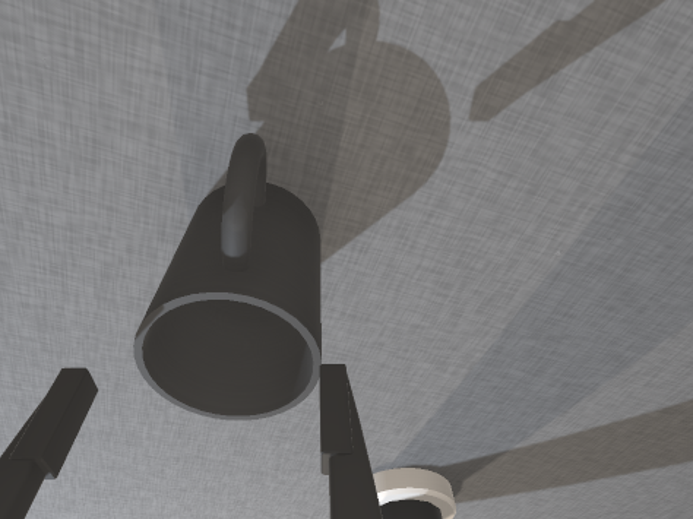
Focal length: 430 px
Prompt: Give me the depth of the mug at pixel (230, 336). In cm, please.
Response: 21.0 centimeters, roughly.

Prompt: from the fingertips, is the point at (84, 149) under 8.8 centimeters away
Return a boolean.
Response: False

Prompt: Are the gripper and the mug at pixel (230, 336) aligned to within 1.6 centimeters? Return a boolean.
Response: False

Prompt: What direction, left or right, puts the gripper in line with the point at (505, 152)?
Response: Right, that's it.

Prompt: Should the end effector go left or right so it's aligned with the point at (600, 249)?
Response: From what I can see, right.

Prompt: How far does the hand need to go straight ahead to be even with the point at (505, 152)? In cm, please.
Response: That'd be 9.6 centimeters.

